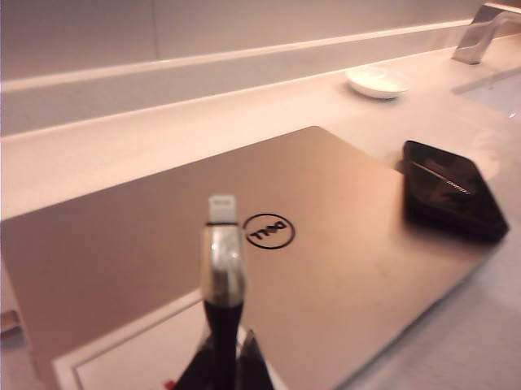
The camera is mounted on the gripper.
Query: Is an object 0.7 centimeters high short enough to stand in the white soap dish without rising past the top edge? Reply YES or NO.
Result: YES
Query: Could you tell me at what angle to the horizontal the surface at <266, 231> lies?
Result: About 0°
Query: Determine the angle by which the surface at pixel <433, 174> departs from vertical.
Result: About 78°
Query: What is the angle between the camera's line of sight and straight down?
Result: About 52°
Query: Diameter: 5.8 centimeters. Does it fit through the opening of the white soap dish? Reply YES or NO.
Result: YES
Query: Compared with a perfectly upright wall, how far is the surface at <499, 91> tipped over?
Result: About 80°
